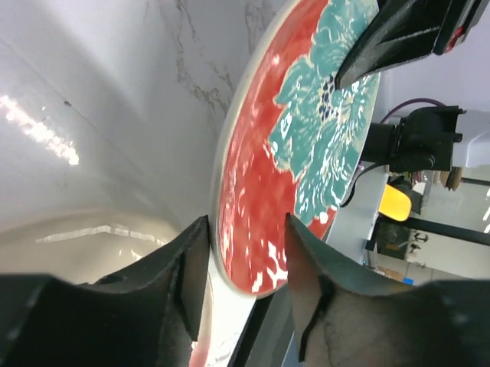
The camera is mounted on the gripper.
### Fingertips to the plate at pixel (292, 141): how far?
About 8.3 centimeters

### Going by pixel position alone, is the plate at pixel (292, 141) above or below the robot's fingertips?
Above

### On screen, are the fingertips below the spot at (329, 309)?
No

